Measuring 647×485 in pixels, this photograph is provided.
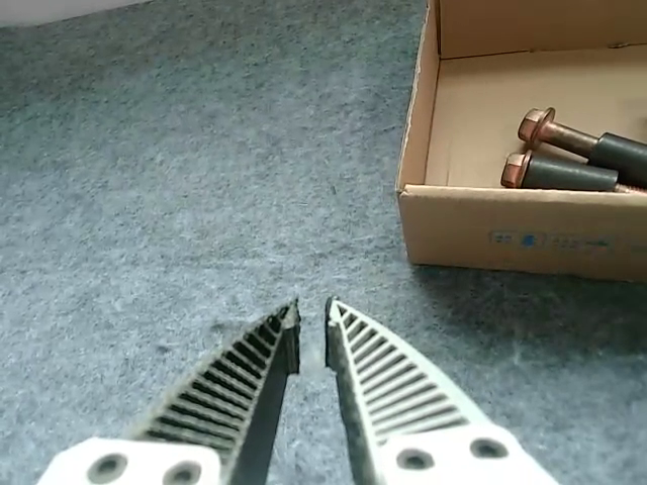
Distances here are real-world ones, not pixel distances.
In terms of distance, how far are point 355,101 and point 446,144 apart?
0.232 ft

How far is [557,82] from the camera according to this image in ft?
0.795

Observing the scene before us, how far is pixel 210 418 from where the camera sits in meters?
0.087

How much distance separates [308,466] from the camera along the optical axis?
17.3cm

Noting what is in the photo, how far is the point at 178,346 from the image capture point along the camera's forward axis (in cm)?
21.6

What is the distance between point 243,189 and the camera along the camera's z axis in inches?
10.33

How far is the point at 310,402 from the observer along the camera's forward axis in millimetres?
185

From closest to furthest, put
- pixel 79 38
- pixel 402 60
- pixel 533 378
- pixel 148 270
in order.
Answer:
pixel 533 378 → pixel 148 270 → pixel 402 60 → pixel 79 38

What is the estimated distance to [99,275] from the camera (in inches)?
10.01

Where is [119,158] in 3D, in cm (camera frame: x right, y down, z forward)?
(-13.7, -5.7, 30.9)

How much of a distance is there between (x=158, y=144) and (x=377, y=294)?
0.190 metres

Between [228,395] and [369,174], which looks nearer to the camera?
[228,395]

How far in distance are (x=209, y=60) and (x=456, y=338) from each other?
0.907 ft

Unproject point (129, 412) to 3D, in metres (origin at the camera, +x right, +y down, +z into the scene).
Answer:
(-0.086, 0.076, 0.204)

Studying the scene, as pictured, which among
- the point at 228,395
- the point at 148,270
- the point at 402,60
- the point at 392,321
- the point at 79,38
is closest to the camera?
the point at 228,395

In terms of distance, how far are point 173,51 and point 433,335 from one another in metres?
0.309

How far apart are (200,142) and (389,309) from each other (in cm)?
17.3

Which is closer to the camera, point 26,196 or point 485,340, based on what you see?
point 485,340

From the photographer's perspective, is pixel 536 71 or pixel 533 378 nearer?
pixel 533 378

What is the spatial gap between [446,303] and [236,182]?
14.1cm

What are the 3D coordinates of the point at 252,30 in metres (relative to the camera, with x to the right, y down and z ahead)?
(-0.055, -0.163, 0.352)

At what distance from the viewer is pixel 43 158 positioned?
33.2 cm

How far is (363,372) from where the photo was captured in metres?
0.100
